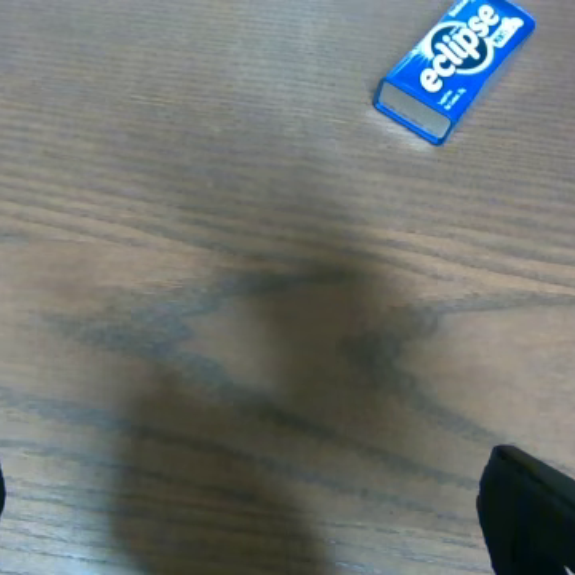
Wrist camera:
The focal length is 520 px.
how much do we translate the arm in the plane normal to the approach direction to target the blue Eclipse gum pack at (427,93)
Right by 0.083 m, up by 0.050 m
how far do the fingers have to go forward to get to the blue Eclipse gum pack at (427,93)
About 0.170 m
